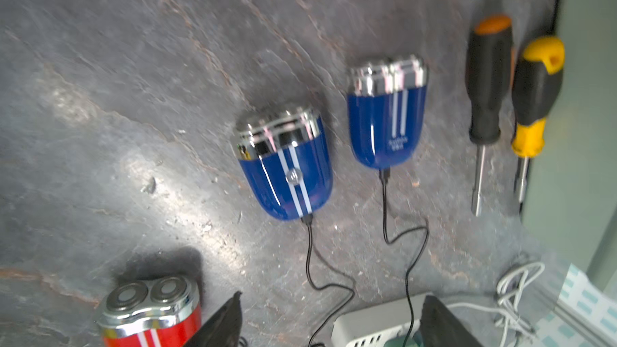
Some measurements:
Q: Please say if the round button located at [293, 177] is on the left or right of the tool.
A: left
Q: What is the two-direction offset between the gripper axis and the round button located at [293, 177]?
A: left: 22 mm and up: 29 mm
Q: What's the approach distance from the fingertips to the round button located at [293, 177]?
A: ~65 mm
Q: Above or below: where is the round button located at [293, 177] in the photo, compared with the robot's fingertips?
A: above
